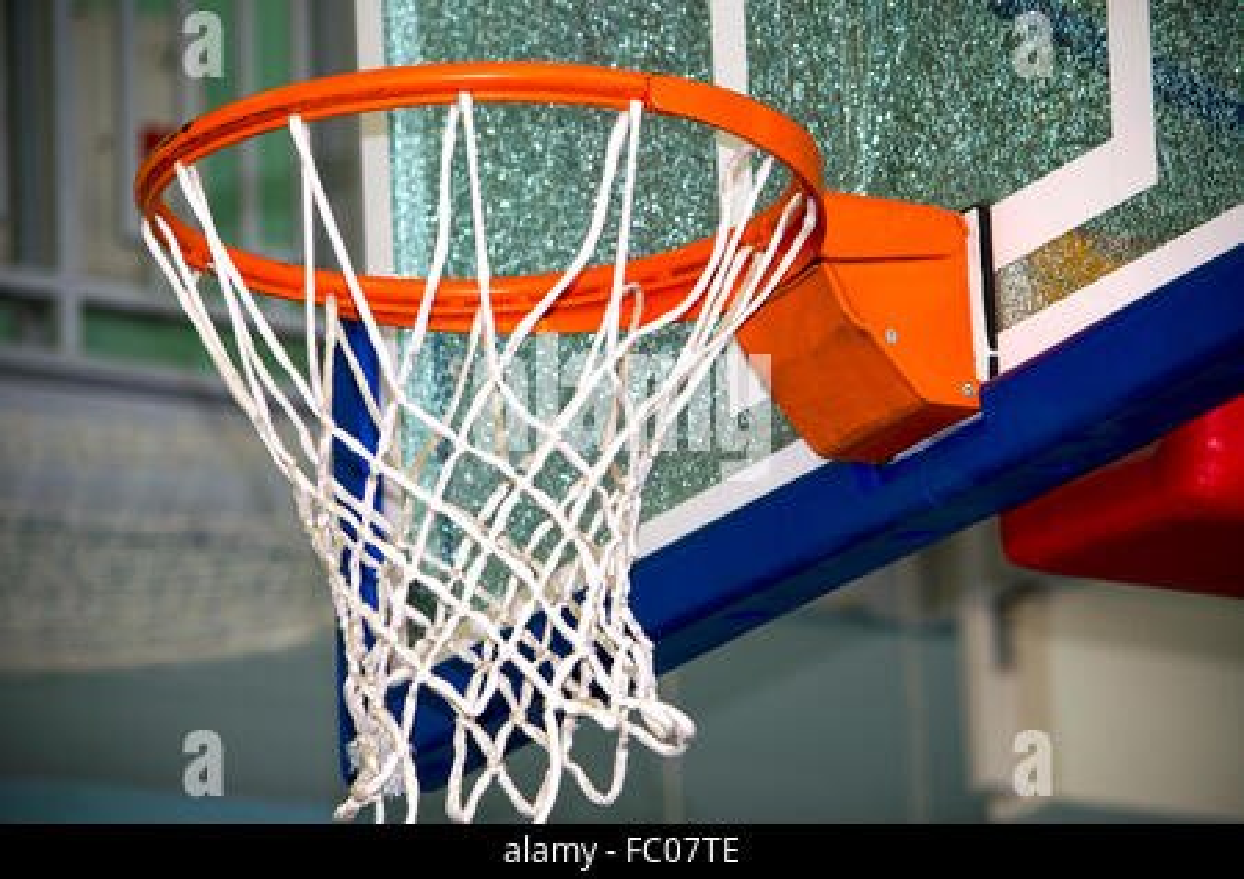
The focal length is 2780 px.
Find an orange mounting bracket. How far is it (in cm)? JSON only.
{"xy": [872, 330], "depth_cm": 202.0}
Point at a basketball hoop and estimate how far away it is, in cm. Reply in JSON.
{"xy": [545, 496], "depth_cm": 191.1}
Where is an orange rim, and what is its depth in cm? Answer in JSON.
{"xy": [485, 89], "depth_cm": 185.2}
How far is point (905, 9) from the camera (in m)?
2.121
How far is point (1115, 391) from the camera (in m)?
1.937
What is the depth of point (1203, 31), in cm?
201.7
